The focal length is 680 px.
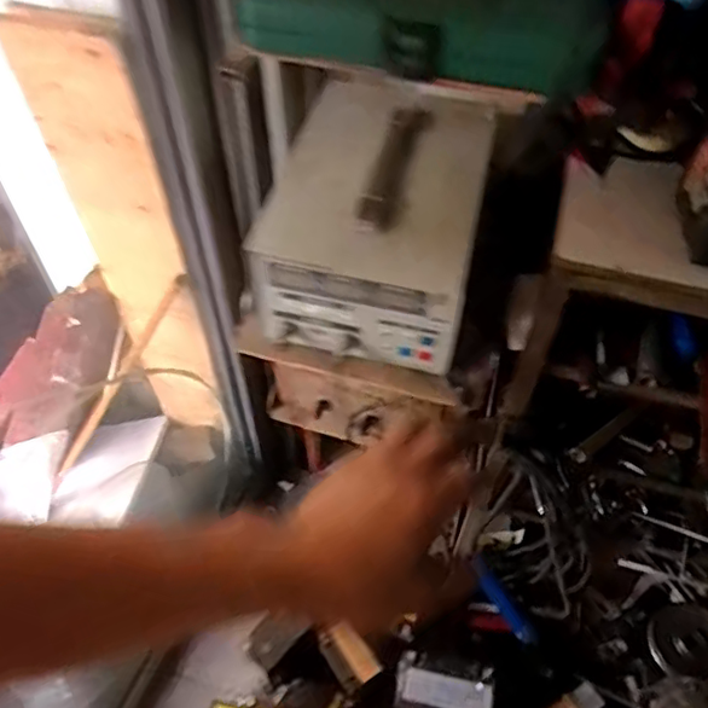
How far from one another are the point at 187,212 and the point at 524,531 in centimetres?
95.7

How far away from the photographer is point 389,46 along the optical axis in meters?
0.550

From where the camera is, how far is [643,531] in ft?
3.456

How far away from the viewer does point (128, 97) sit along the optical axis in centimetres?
75.6

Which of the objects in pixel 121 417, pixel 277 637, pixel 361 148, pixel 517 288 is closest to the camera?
pixel 361 148

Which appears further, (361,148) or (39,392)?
(39,392)

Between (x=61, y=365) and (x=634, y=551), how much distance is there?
0.994m

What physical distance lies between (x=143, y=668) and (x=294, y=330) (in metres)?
0.819

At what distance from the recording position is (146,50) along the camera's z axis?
0.725 meters

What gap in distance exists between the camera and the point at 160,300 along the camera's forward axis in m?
1.014

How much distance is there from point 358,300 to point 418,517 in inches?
12.14

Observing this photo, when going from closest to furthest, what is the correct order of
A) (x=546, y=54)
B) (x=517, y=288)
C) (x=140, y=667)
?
(x=546, y=54) → (x=517, y=288) → (x=140, y=667)

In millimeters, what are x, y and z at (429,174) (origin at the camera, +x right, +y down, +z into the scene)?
(75, -179, 678)

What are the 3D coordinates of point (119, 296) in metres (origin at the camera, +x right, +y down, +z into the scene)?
(-0.364, -0.089, 1.054)

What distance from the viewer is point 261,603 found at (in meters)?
0.364

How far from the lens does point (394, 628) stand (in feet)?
3.606

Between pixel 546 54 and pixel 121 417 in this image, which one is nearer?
pixel 546 54

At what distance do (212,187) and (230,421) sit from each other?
0.520 metres

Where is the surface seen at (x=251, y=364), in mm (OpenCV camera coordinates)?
(-179, 18, 1193)

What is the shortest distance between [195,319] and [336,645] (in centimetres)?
56.7

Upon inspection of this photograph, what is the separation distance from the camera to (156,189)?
2.794 ft

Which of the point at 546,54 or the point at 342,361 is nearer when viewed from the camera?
the point at 546,54

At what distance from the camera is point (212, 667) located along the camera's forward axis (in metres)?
1.299
